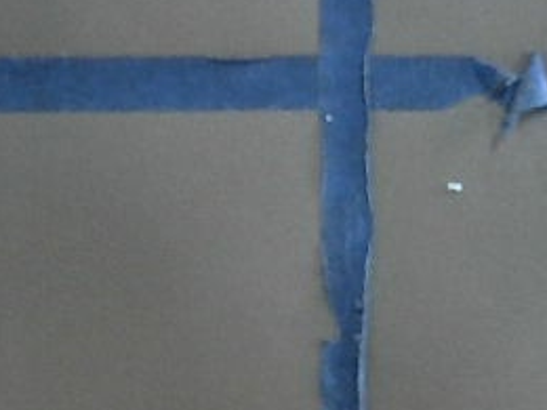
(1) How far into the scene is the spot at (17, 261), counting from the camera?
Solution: 184 mm
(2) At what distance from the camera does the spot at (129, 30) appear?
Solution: 188 mm
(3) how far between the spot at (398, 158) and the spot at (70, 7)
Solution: 68 mm
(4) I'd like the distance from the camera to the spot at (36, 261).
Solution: 183 mm
